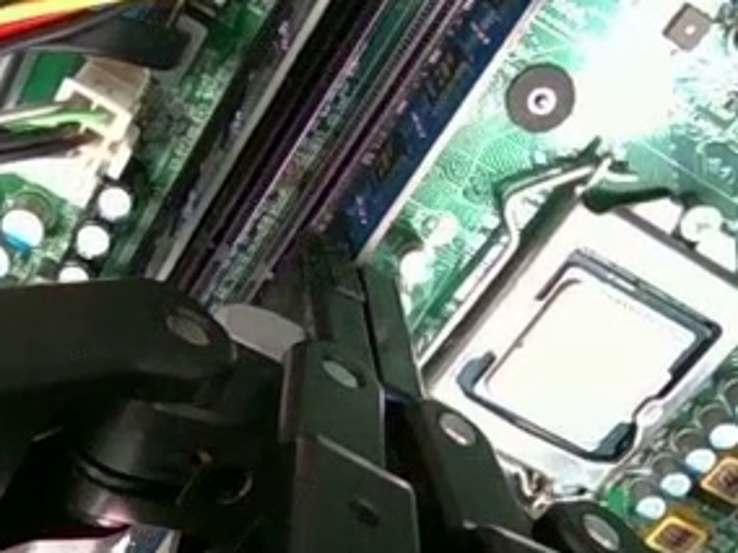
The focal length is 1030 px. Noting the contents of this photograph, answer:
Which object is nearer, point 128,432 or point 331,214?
point 128,432

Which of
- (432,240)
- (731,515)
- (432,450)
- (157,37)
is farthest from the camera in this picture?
(731,515)

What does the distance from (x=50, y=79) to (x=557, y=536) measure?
111 mm

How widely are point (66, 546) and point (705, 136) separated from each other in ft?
0.45

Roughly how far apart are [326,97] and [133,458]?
87 mm

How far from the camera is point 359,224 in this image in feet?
0.64

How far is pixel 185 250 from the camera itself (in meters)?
0.19

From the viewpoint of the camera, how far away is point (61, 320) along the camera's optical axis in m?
0.10

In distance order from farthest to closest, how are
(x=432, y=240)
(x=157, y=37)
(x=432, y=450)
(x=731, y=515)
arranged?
(x=731, y=515)
(x=432, y=240)
(x=157, y=37)
(x=432, y=450)

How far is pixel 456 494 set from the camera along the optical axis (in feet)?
0.38

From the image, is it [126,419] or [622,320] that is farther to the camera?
[622,320]

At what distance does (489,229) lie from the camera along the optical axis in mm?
199

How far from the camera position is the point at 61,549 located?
11.3 centimetres

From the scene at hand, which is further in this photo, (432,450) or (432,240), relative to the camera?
(432,240)

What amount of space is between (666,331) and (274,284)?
0.250ft

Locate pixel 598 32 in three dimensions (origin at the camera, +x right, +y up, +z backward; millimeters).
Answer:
(38, 41, -184)

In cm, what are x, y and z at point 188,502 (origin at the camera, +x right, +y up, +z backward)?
(-2.0, -2.5, -11.3)

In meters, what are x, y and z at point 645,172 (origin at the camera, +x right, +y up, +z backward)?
(0.050, 0.018, -0.196)

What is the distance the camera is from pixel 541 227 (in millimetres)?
198

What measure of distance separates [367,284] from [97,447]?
6.7 cm

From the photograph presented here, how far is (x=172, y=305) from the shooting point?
0.392ft

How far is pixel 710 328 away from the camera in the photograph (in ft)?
0.68

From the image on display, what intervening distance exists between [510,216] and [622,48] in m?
0.03
